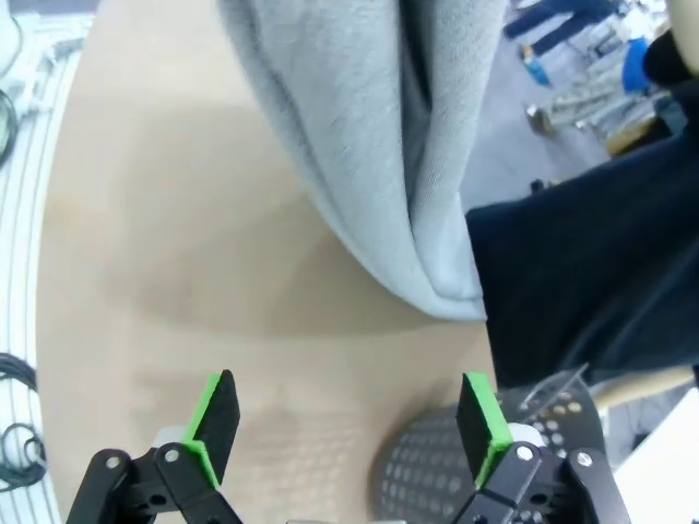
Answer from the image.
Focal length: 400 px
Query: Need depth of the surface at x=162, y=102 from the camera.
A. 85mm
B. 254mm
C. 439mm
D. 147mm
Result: C
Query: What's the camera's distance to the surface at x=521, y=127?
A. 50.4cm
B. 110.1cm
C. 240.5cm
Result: C
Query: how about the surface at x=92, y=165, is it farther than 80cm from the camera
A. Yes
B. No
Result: B
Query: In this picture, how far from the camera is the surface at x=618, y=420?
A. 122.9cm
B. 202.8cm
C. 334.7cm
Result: B
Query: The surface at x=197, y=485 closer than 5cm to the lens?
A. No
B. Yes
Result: A
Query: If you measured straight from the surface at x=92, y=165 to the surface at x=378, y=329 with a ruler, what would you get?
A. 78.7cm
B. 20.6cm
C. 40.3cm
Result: C
